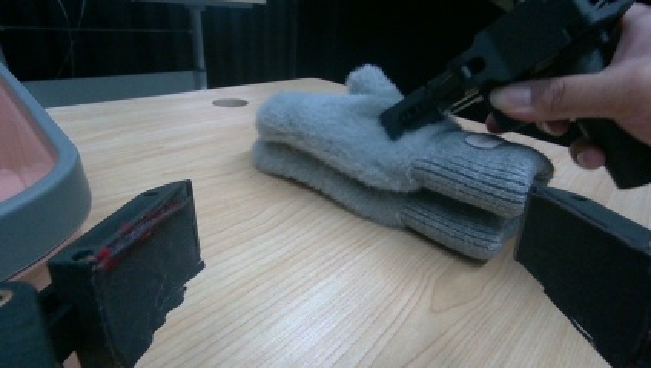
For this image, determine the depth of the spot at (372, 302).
Approximately 6.8 inches
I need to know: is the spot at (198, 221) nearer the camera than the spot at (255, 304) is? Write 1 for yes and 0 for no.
0
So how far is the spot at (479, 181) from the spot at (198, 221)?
Approximately 6.9 inches
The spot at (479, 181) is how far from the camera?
Approximately 7.1 inches
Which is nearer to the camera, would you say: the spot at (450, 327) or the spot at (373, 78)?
The spot at (450, 327)
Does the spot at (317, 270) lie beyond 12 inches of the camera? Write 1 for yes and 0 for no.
0
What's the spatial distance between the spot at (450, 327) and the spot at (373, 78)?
Approximately 7.2 inches
